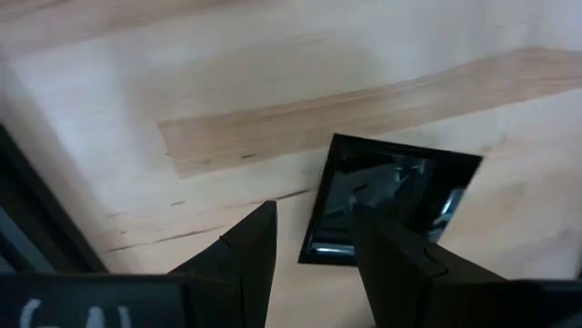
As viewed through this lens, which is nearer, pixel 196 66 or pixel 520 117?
pixel 196 66

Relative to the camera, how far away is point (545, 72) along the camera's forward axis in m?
0.125

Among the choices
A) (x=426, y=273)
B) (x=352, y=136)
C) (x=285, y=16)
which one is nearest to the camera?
(x=426, y=273)

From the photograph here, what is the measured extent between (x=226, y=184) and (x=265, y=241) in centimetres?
5.7

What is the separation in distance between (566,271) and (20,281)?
0.871ft

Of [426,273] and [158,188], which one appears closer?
[426,273]

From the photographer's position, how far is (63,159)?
0.381 ft

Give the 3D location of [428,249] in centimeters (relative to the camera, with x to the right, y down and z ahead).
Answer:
(3.3, 2.0, 7.1)

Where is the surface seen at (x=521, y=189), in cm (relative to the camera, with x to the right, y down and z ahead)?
(11.9, 1.2, 15.2)

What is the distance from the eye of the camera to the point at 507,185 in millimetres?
150

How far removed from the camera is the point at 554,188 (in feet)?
0.506

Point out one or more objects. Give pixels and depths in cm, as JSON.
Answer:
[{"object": "square mini plate", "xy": [391, 197], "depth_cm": 13.4}]

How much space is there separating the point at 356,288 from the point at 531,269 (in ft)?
0.374

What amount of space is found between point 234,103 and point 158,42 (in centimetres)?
3.3

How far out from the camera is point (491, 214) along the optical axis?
0.157 meters

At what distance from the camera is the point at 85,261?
0.436ft

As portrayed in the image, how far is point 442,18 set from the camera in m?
0.110

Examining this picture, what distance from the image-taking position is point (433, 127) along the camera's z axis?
0.129 metres
